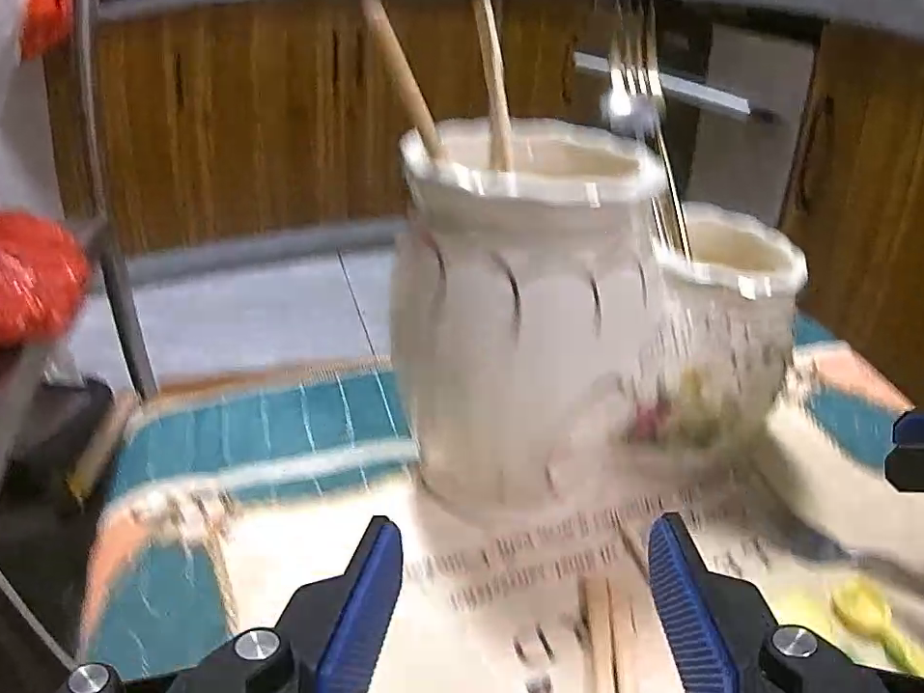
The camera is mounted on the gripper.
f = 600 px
Length of the taller jar in centimeters? Reply in plain English.

Around 14.6 cm, longest side.

I'm curious how wide the taller jar is. [centimeters] Reply in plain English.

About 8.8 cm.

How far does the camera sit from the taller jar in centimeters? Reply in plain English.

Somewhere near 16.6 cm.

